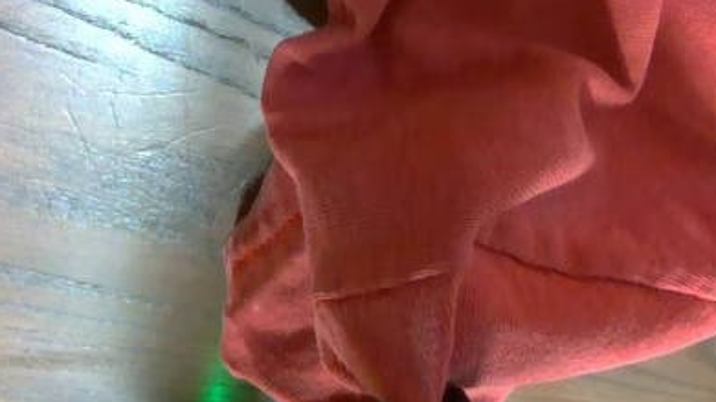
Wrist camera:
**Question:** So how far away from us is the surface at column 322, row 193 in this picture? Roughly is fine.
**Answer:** About 11 centimeters.

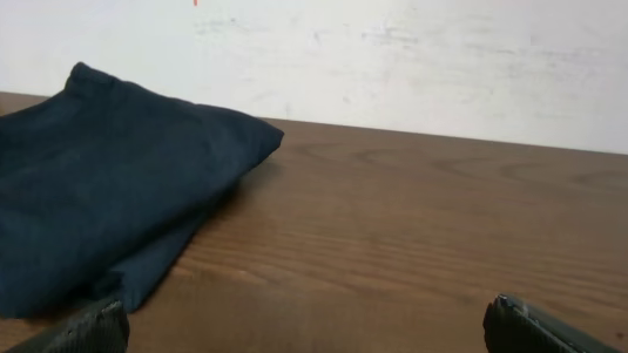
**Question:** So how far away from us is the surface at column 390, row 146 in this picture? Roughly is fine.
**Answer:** About 58 centimeters.

